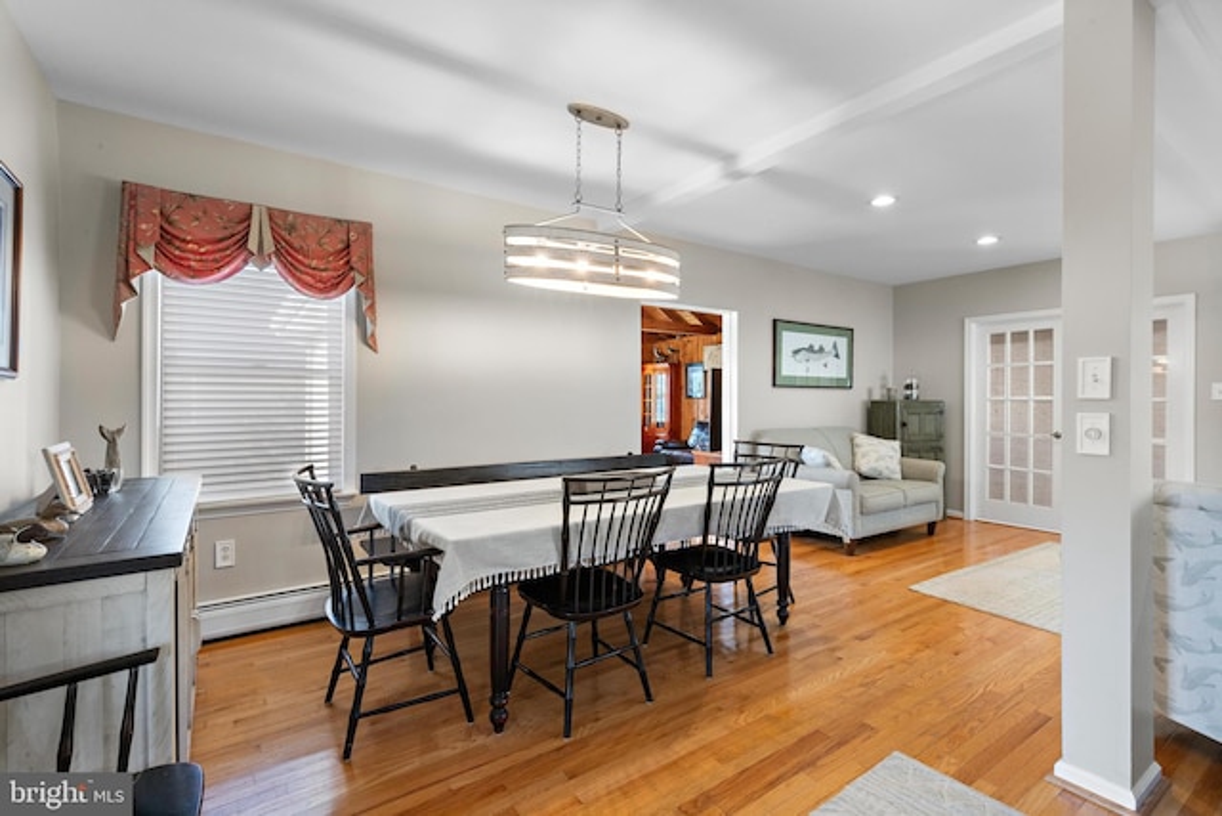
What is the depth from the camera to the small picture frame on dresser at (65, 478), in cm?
179.0
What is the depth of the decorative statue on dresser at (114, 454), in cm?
228.3
